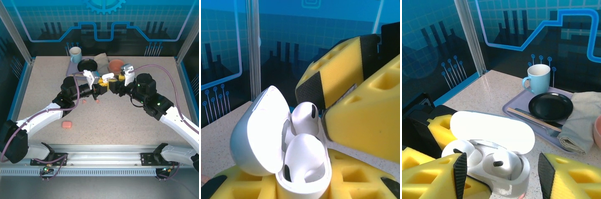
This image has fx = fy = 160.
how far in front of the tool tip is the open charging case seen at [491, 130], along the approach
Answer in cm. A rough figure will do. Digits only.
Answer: 2
